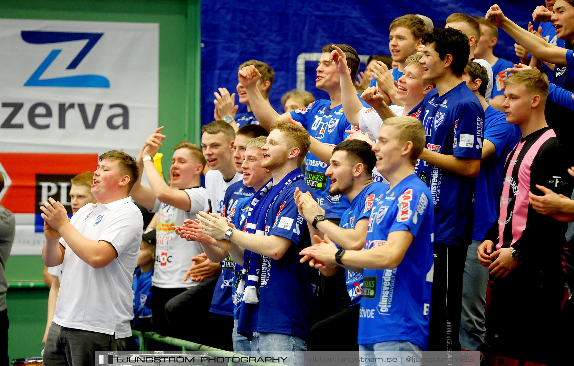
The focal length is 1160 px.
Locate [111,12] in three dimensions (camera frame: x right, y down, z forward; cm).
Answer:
(-213, -208, 1413)

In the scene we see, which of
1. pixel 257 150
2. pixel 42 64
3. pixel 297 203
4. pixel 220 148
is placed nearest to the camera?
pixel 297 203

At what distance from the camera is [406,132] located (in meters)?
6.13

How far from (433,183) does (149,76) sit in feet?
24.8

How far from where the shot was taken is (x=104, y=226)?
8.25 meters

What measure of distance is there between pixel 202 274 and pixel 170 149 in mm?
4665

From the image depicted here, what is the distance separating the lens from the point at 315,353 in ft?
23.5

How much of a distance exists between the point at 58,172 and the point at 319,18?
3708mm

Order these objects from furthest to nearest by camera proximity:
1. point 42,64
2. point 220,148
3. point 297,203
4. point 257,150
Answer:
point 42,64 > point 220,148 > point 257,150 > point 297,203

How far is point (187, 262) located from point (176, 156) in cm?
122

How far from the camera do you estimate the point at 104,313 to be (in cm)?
796

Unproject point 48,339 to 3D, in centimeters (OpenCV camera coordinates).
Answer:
(-166, 109, 809)

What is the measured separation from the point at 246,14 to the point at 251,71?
515 cm

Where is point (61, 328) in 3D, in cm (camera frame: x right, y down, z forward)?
(-155, 100, 800)

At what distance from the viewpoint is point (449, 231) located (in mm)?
7019

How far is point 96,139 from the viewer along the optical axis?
14001 millimetres

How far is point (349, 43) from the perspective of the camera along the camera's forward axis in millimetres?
14546

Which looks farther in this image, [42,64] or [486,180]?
[42,64]

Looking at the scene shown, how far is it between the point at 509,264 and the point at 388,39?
303 inches

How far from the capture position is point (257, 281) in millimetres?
7367

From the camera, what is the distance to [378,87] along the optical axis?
9.27 meters

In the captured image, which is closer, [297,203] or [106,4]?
[297,203]

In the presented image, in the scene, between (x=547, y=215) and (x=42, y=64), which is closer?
(x=547, y=215)
